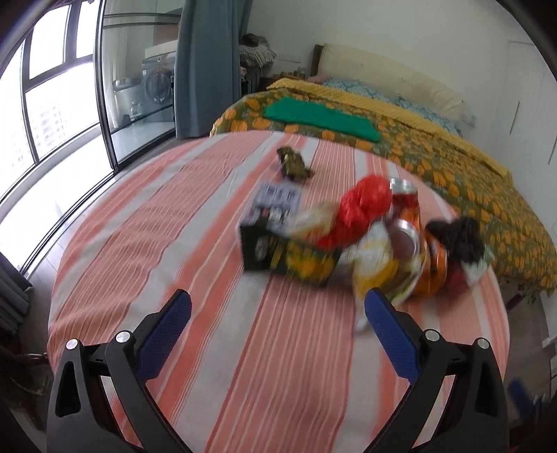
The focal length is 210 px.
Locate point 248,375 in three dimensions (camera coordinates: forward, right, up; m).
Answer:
(0.130, -0.022, -0.104)

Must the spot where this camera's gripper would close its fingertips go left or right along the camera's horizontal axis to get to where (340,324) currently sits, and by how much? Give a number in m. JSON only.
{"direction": "right", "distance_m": 0.055}

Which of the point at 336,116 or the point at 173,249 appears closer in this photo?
the point at 173,249

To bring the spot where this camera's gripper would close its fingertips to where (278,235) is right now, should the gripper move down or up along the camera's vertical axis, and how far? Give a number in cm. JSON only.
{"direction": "up", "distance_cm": 3.3}

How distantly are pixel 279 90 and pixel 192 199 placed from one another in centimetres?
75.7

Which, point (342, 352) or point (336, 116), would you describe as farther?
point (336, 116)

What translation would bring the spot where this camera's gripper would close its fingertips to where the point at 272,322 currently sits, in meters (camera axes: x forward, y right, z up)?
(0.033, -0.004, -0.038)

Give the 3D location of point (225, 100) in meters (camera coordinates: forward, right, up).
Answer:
(1.589, -0.470, 1.173)

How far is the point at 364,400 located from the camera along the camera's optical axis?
11.7cm

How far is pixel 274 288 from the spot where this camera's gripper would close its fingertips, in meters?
0.059

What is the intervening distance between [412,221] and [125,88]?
310.0 centimetres

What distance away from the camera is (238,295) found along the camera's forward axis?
17.8 cm

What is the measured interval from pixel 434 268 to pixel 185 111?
6.019 feet

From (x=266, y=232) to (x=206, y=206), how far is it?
0.118m

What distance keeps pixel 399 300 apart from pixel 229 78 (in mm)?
2031

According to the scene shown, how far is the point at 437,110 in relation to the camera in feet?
4.959

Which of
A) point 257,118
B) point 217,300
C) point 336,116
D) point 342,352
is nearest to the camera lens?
point 342,352

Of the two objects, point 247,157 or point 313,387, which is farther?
point 247,157

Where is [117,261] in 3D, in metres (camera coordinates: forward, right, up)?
(0.179, -0.171, -0.031)

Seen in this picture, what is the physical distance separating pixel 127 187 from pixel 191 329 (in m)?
0.258

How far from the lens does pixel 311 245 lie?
171 mm

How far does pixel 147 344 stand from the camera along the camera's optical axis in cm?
6.2

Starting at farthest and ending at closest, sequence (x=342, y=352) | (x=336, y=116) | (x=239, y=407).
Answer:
(x=336, y=116), (x=342, y=352), (x=239, y=407)

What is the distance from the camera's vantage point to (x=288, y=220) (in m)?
0.206

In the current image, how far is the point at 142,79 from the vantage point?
1619mm

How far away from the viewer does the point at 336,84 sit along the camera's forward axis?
5.140 ft

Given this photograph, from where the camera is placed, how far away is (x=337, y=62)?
1.604 metres
